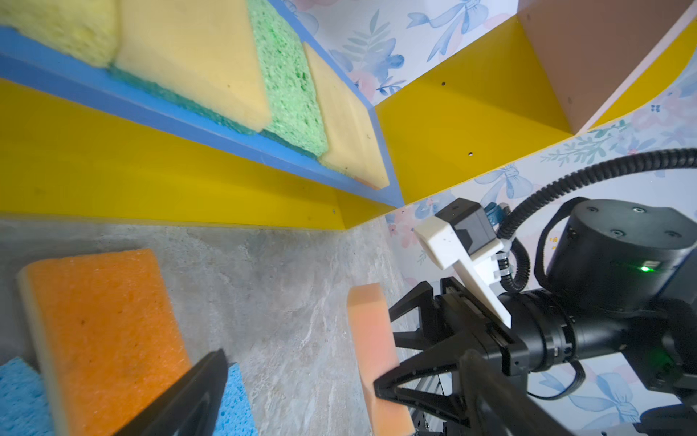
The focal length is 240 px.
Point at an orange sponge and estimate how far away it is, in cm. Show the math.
Pixel: (369, 315)
Opposite edges: (358, 366), (398, 357)
Size in pixels = sqrt((398 - 358)^2 + (366 - 357)^2) = 41 px
Actual size: about 3.1 cm
Distance from the camera = focal length * actual size / size in pixels = 240 * 3.1 / 41 = 18.1 cm
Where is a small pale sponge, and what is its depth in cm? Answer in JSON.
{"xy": [354, 158], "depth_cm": 24.9}
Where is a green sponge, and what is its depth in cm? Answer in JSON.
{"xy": [296, 128], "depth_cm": 17.4}
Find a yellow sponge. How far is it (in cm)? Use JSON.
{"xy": [76, 26], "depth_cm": 8.4}
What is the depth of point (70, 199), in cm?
17.7
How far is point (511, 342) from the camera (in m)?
0.167
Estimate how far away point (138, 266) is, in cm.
18.9
